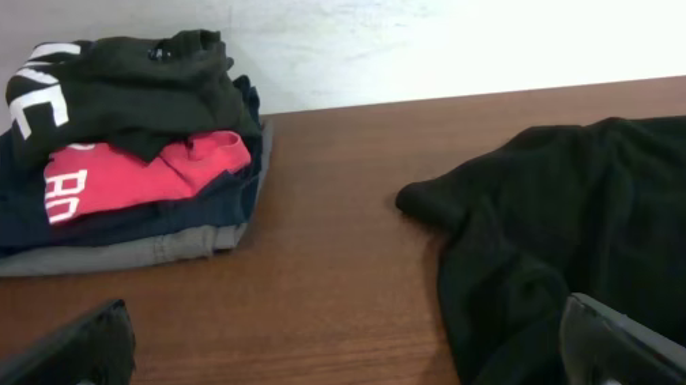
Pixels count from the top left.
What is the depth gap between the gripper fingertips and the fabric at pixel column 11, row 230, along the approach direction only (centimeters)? 22.8 centimeters
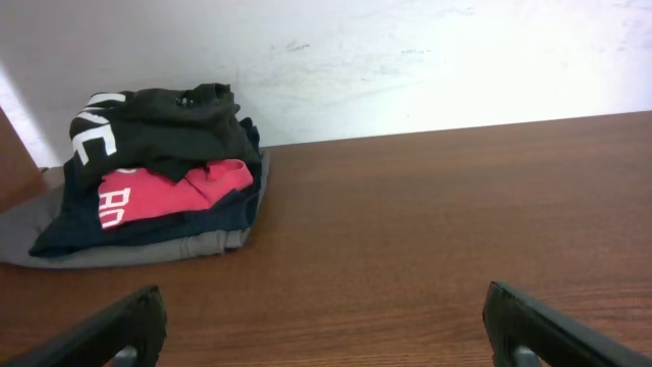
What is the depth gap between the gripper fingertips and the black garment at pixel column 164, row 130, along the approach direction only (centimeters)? 29.6 centimeters
